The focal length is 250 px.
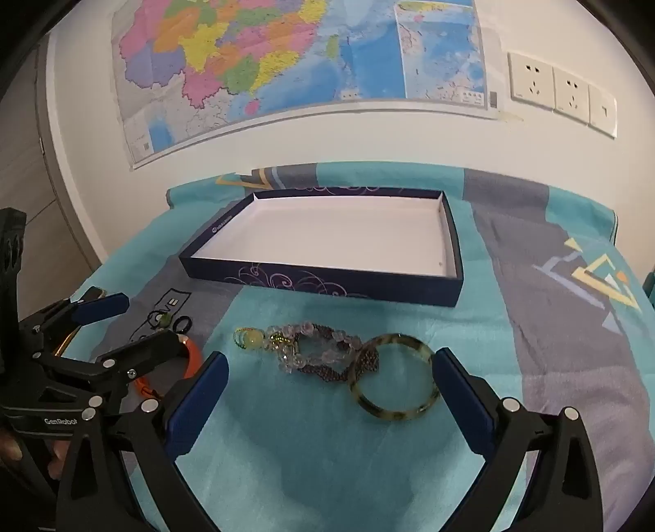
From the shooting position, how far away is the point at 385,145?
369 mm

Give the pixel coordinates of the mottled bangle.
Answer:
(393,377)

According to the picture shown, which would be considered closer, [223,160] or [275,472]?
[275,472]

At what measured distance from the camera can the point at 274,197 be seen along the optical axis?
15.05 inches

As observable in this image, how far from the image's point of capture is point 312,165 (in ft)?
1.373

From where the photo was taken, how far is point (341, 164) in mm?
404

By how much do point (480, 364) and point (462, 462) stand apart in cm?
7.1

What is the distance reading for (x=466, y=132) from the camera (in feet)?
1.004

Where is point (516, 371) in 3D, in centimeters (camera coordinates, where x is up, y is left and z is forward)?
(-6.3, -13.4, 13.4)

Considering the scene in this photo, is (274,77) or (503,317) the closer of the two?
(503,317)

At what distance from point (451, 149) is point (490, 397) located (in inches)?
15.70

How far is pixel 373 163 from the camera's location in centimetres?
38.9

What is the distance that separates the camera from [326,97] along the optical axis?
33.7cm

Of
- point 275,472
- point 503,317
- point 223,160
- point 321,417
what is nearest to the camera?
point 275,472

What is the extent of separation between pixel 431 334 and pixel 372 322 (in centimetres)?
4.8

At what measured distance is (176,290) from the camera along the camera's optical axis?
0.260 m

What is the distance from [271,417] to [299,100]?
1.496 ft

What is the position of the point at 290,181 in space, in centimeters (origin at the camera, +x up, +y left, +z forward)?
(19.1, 7.3, 44.3)
